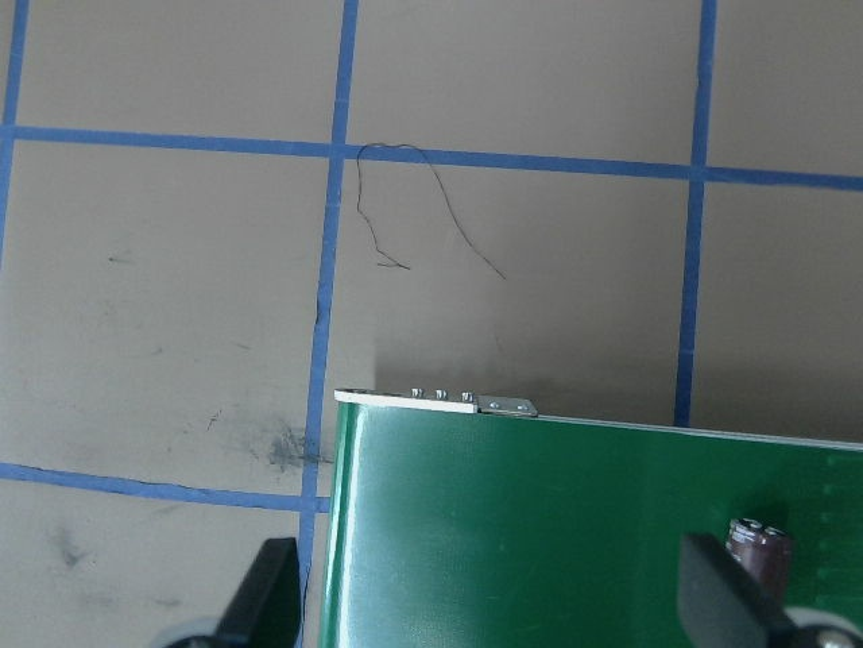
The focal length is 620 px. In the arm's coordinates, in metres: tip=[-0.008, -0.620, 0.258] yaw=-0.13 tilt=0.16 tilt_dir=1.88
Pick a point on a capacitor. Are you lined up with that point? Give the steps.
Capacitor: pixel (762, 547)
Spot straight below the gripper: (482, 442)
Offset right in the picture ≈ 0.145 m
Offset up in the picture ≈ -0.053 m
Picture right, in the arm's axes = (cos(yaw), sin(yaw)) = (cos(-0.13), sin(-0.13)) = (0.992, -0.130)
Picture up, in the arm's axes = (-sin(yaw), cos(yaw)) = (0.130, 0.992)
Move = offset right × picture right + offset up × picture up = 0.145 × (0.992, -0.130) + (-0.053) × (0.130, 0.992) = (0.137, -0.071) m
New position = tip + move = (-0.008, -0.620) + (0.137, -0.071) = (0.129, -0.691) m
Length of the move = √(0.137² + (-0.071)²) = 0.154 m
Lined up (within 0.02 m)? 0.154 ≥ 0.02, so no
